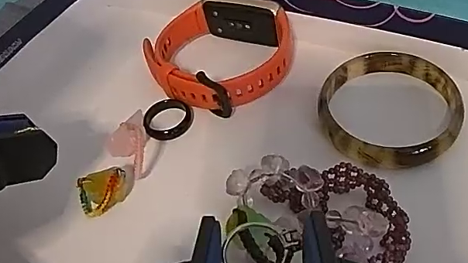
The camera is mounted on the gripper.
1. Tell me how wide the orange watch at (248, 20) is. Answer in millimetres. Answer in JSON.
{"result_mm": 67}
